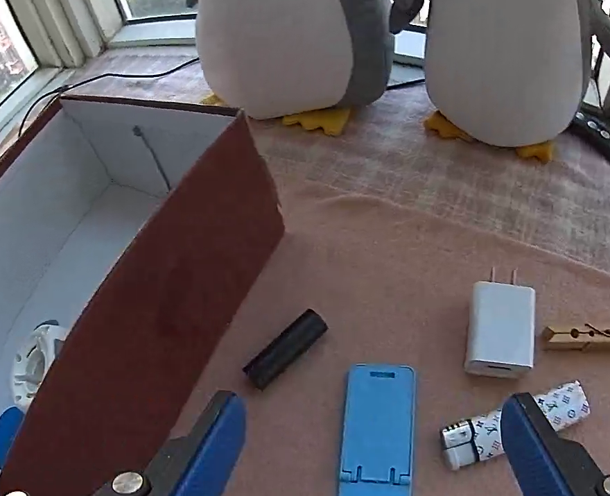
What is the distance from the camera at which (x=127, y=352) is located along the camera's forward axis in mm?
182

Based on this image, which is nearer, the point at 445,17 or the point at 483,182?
the point at 445,17

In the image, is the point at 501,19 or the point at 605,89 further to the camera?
the point at 605,89

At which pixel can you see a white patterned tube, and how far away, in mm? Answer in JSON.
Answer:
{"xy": [487, 435], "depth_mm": 183}

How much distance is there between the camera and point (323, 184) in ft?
1.02

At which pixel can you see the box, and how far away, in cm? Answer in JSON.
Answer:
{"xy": [163, 302], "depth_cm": 19.8}

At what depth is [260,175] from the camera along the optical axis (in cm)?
24.2

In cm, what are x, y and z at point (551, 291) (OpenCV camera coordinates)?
(15.0, 2.5, 23.0)

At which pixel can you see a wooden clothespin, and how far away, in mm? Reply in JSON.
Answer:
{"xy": [588, 337], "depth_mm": 197}

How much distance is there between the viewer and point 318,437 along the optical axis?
210 mm

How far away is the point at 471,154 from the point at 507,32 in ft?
0.35

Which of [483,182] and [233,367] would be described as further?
[483,182]

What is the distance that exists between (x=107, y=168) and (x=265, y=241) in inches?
7.10

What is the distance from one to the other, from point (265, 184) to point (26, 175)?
0.20 meters

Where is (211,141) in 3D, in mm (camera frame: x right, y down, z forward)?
(-56, -62, 241)

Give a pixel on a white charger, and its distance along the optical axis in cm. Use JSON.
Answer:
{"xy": [500, 329], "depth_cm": 20.2}

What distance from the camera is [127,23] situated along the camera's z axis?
56.6cm

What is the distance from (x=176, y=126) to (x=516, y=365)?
23.4cm

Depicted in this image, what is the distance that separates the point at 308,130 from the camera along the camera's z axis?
35.4 centimetres

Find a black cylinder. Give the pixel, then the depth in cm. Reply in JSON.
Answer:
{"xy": [286, 349], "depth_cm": 22.9}

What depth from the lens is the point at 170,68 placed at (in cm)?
48.1

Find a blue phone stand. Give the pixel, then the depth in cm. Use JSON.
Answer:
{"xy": [377, 431], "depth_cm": 20.2}

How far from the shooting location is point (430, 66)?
0.29 meters
